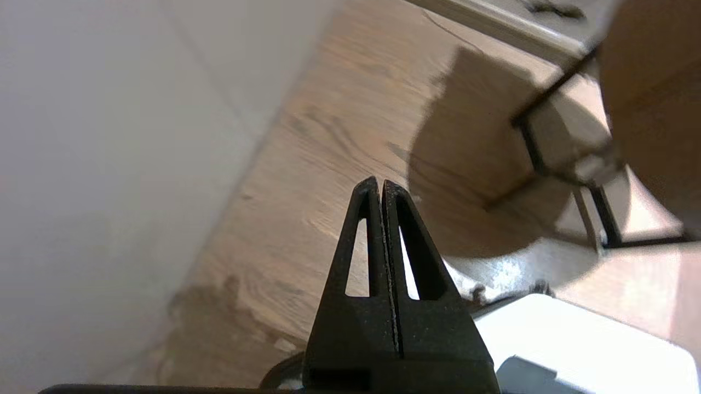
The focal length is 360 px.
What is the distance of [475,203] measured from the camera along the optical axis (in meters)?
0.912

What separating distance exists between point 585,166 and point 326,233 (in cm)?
68.9

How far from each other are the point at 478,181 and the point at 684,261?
0.553m

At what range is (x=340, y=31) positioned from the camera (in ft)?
3.405

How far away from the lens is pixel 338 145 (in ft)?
3.121

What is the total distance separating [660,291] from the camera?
87.2 centimetres

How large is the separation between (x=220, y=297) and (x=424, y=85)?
77.4 cm

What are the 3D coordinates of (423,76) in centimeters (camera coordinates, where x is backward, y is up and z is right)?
(-100.7, 35.0, 20.9)

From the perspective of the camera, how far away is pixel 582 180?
0.896 m

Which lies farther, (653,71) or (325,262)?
(325,262)

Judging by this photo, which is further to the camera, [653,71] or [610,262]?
[610,262]

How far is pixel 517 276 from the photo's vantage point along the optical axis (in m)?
0.879

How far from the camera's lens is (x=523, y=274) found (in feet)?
2.889

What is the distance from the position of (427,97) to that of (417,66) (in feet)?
0.330

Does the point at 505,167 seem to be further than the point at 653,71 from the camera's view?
Yes

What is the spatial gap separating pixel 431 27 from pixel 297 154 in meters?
0.553

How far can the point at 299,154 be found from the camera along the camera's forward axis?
943 mm

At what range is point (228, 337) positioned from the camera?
826mm

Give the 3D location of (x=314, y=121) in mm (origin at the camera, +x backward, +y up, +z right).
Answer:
(-967, 213, -94)

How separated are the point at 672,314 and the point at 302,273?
90.6cm

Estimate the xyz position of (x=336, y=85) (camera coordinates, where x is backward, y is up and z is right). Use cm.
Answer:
(-99.6, 32.2, -3.6)
